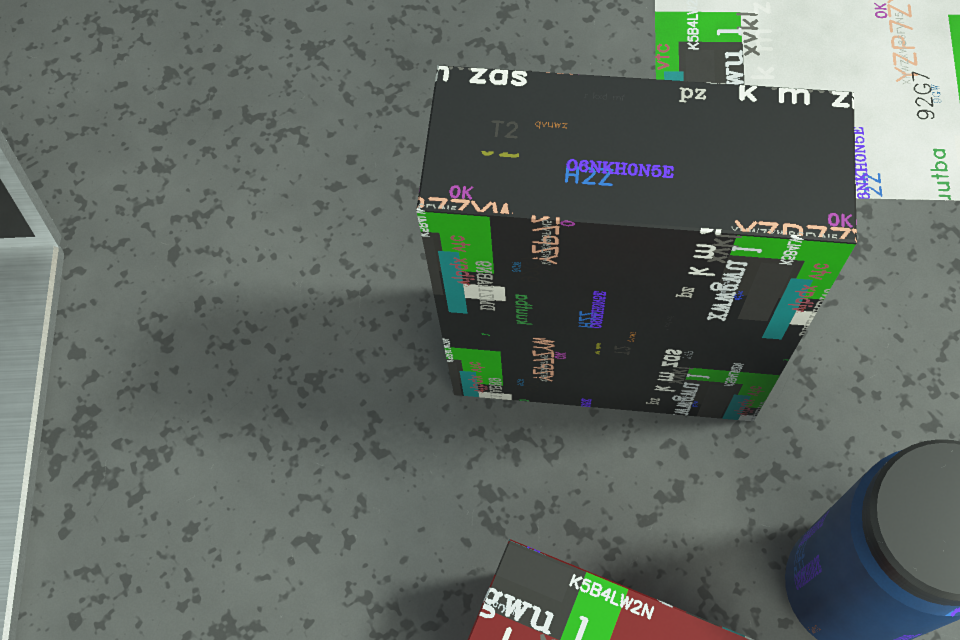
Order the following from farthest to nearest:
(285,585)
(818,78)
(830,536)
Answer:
(818,78) > (285,585) > (830,536)

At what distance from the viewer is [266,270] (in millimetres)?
626

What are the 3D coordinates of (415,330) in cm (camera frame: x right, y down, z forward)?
(-3.4, 0.6, 60.8)

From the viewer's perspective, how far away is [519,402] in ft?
1.93

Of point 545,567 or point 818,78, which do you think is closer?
point 545,567

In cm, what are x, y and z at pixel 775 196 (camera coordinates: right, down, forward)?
(10.4, -4.3, 40.0)

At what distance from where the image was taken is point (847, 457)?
570 mm

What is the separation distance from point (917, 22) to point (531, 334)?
13.35 inches

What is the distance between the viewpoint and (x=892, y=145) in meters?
0.64

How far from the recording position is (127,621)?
0.56 metres

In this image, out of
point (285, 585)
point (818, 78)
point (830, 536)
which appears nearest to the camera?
point (830, 536)

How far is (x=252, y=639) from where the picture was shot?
1.802ft

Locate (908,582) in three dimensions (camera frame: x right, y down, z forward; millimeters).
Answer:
(152, 93, 404)

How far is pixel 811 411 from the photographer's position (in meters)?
0.58

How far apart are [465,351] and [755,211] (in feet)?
0.58

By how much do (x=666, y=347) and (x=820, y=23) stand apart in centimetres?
28.0

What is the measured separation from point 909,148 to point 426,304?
28.3cm

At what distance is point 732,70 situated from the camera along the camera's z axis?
66.2 centimetres

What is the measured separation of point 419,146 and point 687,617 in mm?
311

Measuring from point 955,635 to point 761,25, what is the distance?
355 mm

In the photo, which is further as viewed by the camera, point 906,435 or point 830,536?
point 906,435

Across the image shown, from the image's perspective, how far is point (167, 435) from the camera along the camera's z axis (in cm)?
59.1

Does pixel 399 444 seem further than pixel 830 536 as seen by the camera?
Yes
